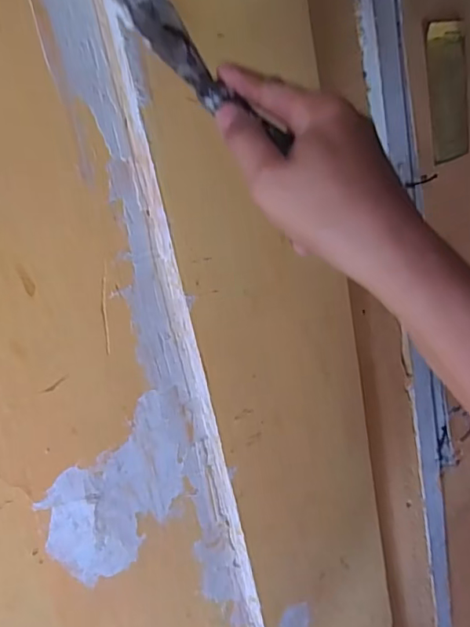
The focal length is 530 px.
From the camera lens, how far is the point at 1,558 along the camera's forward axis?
329 mm

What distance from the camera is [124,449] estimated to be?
0.393 meters

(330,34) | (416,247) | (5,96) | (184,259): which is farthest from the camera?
(330,34)

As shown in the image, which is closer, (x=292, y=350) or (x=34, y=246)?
(x=34, y=246)

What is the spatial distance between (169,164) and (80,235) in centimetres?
8.6

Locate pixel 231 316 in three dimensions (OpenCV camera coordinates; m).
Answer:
(-0.003, 0.003, 0.443)

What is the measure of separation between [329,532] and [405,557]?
0.832 ft

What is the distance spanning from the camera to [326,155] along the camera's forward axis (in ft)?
0.882

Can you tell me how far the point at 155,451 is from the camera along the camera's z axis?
0.415 metres

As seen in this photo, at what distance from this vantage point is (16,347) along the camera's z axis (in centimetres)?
33.2

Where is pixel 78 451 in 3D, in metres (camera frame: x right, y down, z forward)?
(-0.110, 0.097, 0.363)

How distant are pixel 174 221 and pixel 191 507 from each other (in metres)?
0.238

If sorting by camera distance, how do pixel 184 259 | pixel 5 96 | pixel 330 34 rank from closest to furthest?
pixel 5 96, pixel 184 259, pixel 330 34

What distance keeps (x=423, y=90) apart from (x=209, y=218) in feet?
1.406

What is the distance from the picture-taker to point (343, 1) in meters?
0.606

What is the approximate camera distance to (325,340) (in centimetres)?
53.7

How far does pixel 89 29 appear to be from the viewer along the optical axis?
0.360 meters

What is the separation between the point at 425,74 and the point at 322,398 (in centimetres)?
44.5

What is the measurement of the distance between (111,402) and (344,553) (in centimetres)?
35.4

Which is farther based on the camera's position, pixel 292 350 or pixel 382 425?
pixel 382 425

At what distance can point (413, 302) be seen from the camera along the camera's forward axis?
261 mm

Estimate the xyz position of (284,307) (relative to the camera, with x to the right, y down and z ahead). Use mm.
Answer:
(45, -5, 492)

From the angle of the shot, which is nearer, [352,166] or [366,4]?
[352,166]
